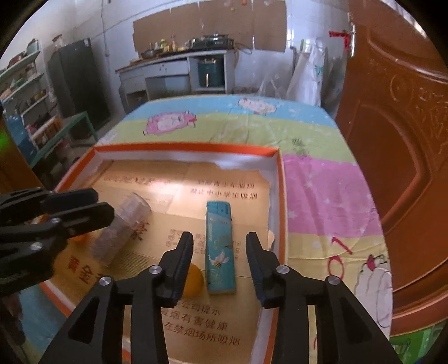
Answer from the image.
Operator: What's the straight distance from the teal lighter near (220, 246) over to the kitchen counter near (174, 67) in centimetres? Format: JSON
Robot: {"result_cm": 161.0}
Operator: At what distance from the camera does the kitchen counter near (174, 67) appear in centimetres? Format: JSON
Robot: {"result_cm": 119.5}
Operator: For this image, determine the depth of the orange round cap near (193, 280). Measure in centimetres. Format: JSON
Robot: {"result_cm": 11.6}
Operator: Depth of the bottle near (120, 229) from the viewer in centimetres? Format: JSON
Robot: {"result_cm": 13.9}
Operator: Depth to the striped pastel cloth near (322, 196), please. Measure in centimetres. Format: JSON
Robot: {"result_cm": 17.9}
